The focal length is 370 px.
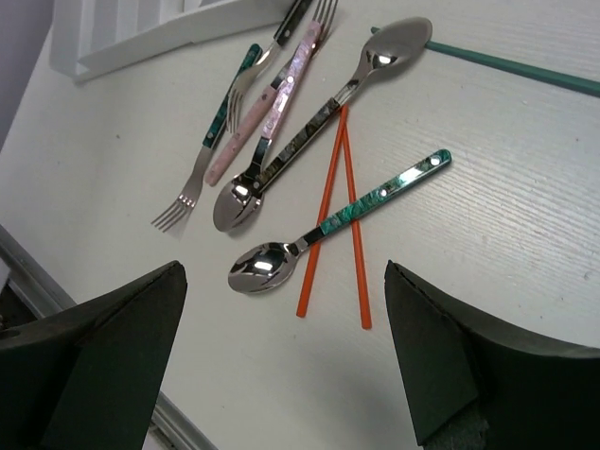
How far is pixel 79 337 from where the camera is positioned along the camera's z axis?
3.04 inches

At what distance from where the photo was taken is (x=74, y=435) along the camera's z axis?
77 millimetres

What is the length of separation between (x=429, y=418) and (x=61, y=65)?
1.934 ft

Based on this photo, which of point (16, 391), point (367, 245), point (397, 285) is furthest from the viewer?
point (367, 245)

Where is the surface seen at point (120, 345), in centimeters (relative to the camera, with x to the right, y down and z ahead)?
(-4.6, 3.1, 9.5)

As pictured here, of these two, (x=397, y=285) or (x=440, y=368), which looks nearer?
(x=440, y=368)

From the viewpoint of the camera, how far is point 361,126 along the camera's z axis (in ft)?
1.051

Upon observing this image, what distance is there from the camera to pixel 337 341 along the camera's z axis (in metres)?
0.304

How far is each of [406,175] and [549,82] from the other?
11.7 centimetres

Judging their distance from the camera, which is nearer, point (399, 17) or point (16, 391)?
point (16, 391)

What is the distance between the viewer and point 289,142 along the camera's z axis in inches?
13.79

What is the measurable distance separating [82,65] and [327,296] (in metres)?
0.452

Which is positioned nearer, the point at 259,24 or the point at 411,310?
the point at 411,310

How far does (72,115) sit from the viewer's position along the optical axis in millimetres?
512

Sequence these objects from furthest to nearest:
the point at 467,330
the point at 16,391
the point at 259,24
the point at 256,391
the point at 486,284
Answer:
the point at 259,24
the point at 256,391
the point at 486,284
the point at 467,330
the point at 16,391

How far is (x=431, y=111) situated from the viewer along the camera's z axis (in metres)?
0.296

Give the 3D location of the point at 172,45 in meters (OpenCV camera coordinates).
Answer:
(-0.147, -0.207, 0.428)

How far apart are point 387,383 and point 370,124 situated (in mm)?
211

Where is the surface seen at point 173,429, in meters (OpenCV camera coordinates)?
(-0.127, 0.205, 0.365)

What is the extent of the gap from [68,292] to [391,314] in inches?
18.38

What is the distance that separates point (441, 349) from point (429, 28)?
0.293 m

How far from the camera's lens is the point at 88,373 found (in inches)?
3.17

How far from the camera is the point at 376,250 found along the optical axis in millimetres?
300
